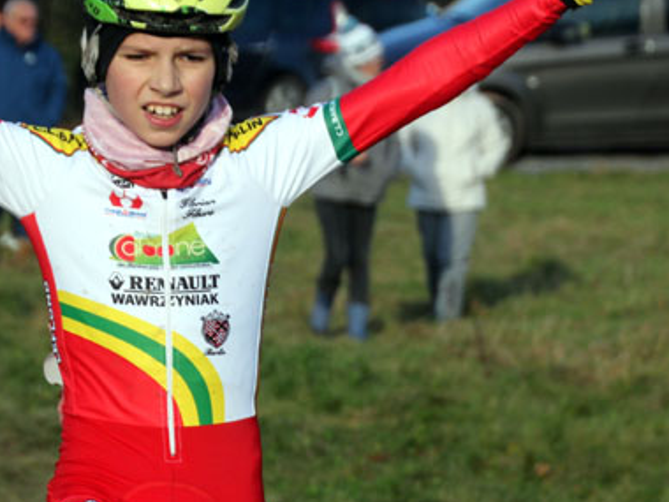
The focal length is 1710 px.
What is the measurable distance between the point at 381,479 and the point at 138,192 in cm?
457

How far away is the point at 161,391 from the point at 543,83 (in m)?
15.0

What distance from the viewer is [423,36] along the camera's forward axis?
17911 millimetres

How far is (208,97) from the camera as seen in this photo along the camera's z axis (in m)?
3.68

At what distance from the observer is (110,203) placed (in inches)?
143

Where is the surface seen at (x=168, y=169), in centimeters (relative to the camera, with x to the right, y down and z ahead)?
(-35, -17, 364)

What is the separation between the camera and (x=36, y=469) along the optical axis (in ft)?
26.6

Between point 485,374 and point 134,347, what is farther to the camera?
point 485,374

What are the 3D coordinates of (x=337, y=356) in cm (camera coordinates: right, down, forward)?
(2, 63, 1022)

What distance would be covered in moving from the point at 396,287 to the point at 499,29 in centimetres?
912

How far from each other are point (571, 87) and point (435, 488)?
36.0 feet

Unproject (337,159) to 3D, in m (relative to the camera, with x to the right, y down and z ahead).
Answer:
(0.01, -0.20, 3.81)

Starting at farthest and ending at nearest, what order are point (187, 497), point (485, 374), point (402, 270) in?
point (402, 270) → point (485, 374) → point (187, 497)

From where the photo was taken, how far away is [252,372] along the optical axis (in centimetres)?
373

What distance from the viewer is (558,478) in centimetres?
805

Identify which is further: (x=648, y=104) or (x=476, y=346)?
(x=648, y=104)

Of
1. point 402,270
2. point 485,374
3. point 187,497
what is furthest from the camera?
point 402,270

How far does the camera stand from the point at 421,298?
12414 mm

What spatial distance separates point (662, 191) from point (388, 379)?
806cm

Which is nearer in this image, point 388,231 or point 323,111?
point 323,111

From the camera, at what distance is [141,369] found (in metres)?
3.61

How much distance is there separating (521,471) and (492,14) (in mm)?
4713

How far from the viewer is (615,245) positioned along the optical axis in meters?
14.3
